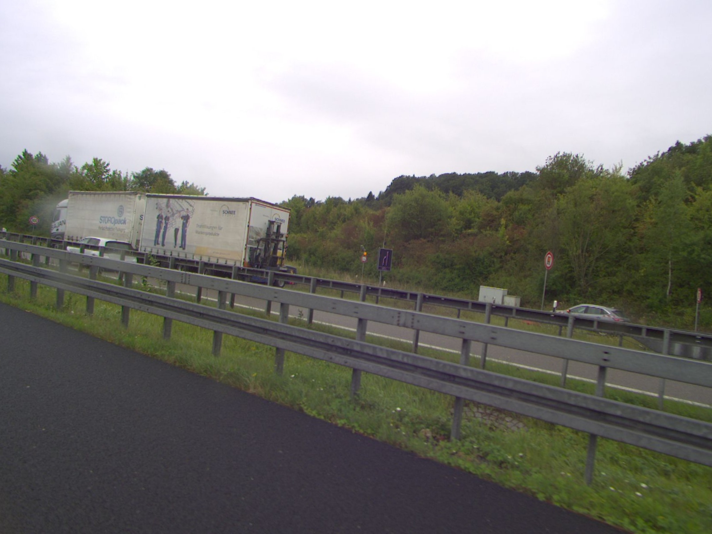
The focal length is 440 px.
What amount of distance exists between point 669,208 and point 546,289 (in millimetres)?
10671

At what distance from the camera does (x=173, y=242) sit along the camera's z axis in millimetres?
22571

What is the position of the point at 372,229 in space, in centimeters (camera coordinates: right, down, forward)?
(243, -511, 6231)

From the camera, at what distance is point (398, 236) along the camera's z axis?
58637mm

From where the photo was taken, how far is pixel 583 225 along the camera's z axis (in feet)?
106

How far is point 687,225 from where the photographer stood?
2689 centimetres

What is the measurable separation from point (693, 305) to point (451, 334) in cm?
3146

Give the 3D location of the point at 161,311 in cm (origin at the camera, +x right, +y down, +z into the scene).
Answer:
(-305, 67, 705)

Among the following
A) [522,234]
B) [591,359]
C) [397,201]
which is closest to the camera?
[591,359]

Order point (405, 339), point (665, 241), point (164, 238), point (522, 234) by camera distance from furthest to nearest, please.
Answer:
point (522, 234), point (665, 241), point (164, 238), point (405, 339)

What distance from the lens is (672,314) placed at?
89.2 ft

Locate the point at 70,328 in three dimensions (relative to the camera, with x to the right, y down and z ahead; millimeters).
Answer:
(-4737, 992, 7524)

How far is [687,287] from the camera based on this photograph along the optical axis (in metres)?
28.5

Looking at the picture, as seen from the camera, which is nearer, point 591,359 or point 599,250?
point 591,359

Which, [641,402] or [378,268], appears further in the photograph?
[378,268]

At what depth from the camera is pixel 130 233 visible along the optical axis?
24845 mm

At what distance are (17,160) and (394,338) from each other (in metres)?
79.6

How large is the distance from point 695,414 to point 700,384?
131 inches

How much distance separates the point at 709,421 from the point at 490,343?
12.9ft

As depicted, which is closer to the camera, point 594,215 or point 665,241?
point 665,241

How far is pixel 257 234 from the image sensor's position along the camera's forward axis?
19297 mm

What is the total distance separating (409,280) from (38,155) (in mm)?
60312

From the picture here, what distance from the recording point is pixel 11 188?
61.2m
